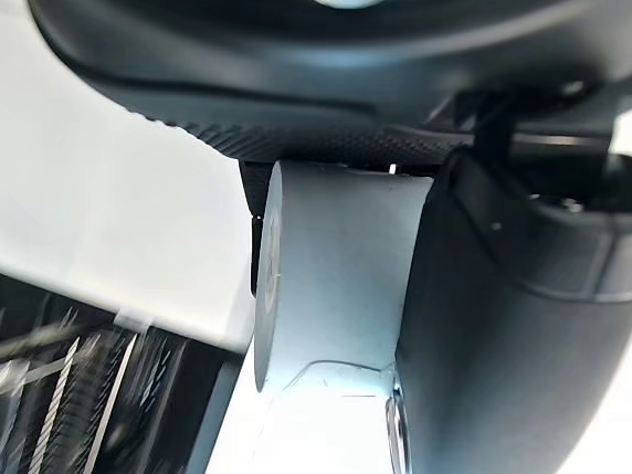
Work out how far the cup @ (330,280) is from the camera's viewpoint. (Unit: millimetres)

74 mm.

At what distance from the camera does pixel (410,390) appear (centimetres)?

6 cm.

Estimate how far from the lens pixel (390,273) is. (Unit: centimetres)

7 cm.

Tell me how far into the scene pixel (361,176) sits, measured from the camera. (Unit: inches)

3 in.

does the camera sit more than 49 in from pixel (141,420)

No.

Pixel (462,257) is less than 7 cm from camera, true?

Yes.

